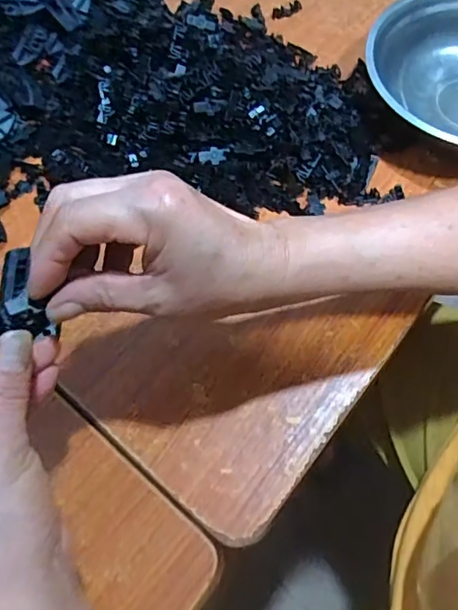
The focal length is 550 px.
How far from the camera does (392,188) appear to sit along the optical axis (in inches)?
17.46

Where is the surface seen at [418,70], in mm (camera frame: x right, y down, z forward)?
(185, -232, 496)

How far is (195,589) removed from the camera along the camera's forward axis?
36.1 centimetres

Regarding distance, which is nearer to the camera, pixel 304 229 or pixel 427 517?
pixel 304 229

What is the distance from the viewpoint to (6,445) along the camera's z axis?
277 mm

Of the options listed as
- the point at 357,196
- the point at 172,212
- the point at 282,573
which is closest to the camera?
the point at 172,212

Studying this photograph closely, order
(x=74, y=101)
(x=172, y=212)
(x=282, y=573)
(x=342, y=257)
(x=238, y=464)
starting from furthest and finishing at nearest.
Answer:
(x=282, y=573) → (x=74, y=101) → (x=238, y=464) → (x=342, y=257) → (x=172, y=212)

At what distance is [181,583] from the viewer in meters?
0.365

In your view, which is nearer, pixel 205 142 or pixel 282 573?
pixel 205 142

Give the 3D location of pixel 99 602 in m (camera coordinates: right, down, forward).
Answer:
(-0.070, 0.168, 0.371)

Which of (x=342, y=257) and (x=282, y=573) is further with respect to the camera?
(x=282, y=573)

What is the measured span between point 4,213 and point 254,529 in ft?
1.051

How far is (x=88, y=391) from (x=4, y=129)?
9.66 inches

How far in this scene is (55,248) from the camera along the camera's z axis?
278 mm

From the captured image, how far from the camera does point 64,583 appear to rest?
277mm

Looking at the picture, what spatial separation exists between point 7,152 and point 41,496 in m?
0.336

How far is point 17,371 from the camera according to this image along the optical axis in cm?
29.5

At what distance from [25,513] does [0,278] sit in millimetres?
238

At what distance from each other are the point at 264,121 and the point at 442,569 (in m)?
0.334

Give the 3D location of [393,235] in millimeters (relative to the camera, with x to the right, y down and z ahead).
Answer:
(93, -40, 300)

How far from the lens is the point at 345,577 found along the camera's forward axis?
2.901 ft

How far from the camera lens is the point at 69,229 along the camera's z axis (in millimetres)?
272

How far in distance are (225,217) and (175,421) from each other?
171 millimetres
